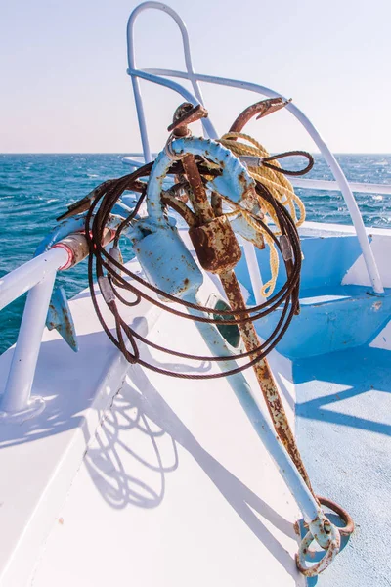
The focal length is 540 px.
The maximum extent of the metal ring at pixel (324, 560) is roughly 0.12 m.
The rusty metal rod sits 1.31 m from the camera.
